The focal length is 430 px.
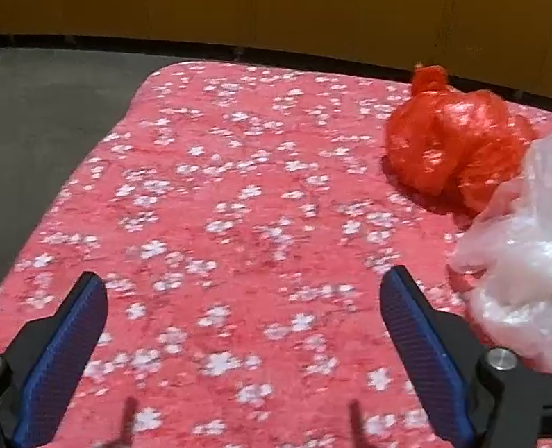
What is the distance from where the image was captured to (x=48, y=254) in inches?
7.90

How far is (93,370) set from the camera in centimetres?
16.1

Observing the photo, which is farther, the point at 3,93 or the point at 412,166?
the point at 3,93

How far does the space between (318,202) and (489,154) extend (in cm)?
10.6

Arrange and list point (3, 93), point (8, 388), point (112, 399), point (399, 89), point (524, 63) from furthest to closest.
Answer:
point (524, 63) > point (3, 93) > point (399, 89) > point (112, 399) > point (8, 388)

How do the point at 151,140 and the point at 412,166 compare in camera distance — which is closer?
the point at 412,166

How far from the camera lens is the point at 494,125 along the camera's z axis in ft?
0.72

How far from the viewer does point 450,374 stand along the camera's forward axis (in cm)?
7.7

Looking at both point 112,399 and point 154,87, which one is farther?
point 154,87

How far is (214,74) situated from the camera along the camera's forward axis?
369 mm

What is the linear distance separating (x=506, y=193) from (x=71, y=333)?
0.637 feet

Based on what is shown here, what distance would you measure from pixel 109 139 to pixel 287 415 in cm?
22.0

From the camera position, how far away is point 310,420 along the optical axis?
0.519 ft

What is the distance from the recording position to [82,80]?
1357mm

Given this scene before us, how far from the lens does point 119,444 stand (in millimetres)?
140

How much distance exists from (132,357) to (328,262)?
108 mm

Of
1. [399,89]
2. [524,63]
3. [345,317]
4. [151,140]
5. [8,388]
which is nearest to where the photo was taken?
[8,388]

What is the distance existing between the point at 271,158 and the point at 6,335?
0.19m

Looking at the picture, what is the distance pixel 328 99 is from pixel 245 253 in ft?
0.62

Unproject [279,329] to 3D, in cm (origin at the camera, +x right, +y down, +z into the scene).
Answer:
(0.2, 4.7, 19.0)

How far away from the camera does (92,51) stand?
1542 mm

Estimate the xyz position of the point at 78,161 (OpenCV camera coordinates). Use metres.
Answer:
(-0.526, -0.157, 1.047)

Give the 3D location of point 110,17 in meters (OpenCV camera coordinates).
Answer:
(-0.637, -0.782, 1.421)
